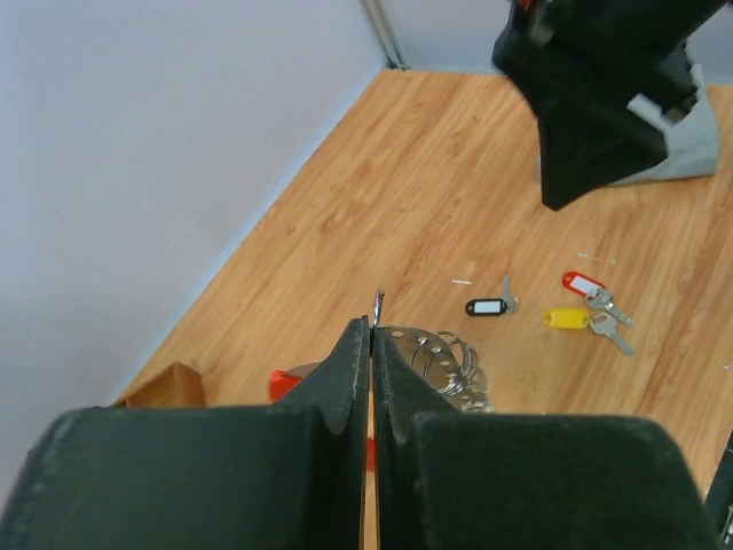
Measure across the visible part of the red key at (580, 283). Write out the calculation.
True size ≈ 3.5 cm
Edges: (563, 275), (593, 290)
Size in the image = √((593 - 563)² + (290 - 275)²) = 34 px
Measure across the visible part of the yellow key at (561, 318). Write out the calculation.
True size ≈ 4.5 cm
Edges: (544, 318), (589, 318)
Size in the image = 589 - 544 = 45 px
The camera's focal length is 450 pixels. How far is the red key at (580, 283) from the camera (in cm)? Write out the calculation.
Depth = focal length · true size / size in the image = 450 · 3.5 / 34 = 46.3 cm
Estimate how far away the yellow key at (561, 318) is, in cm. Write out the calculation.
Depth = focal length · true size / size in the image = 450 · 4.5 / 45 = 45.0 cm
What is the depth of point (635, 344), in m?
0.44
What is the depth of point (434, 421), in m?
0.03
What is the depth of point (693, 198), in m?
0.49
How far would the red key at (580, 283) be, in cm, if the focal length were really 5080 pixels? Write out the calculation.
Depth = focal length · true size / size in the image = 5080 · 3.5 / 34 = 522.9 cm
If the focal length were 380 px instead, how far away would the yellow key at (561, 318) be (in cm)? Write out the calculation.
Depth = focal length · true size / size in the image = 380 · 4.5 / 45 = 38.0 cm
